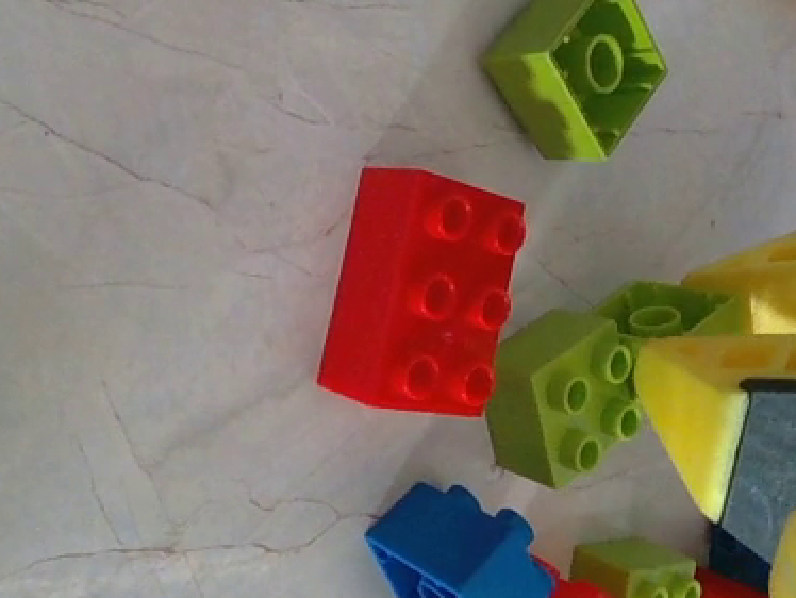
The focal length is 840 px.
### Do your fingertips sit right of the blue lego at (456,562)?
no

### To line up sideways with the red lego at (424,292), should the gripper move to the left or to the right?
right

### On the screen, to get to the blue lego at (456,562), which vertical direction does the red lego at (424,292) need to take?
down

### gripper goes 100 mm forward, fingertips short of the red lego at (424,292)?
no

